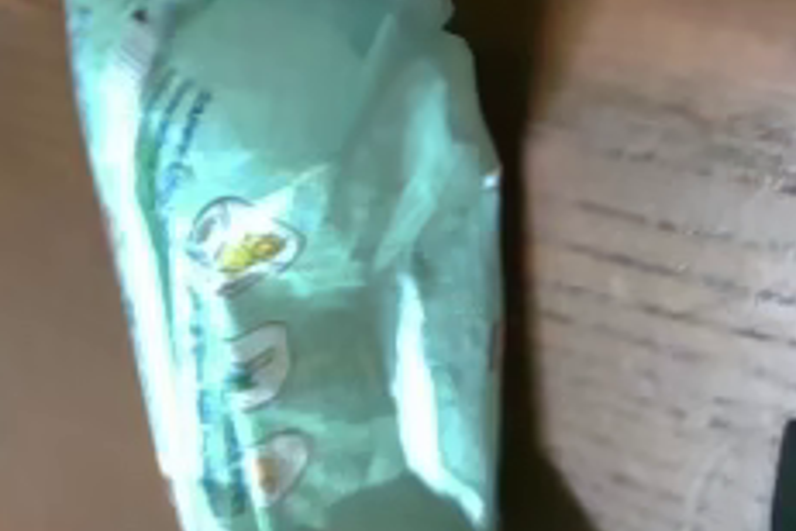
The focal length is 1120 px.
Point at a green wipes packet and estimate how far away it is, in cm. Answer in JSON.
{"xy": [291, 156], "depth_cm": 11.4}
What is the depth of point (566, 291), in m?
0.135
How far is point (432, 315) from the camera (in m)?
0.128
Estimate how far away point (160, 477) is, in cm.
23.4
